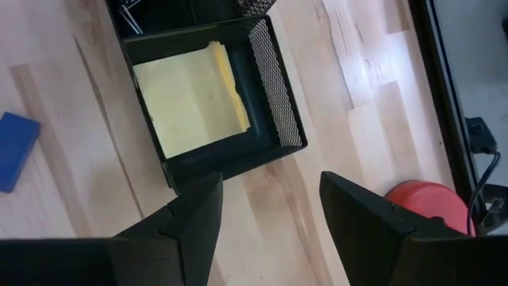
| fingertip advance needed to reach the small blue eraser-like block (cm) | 6.5 |
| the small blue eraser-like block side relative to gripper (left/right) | left |
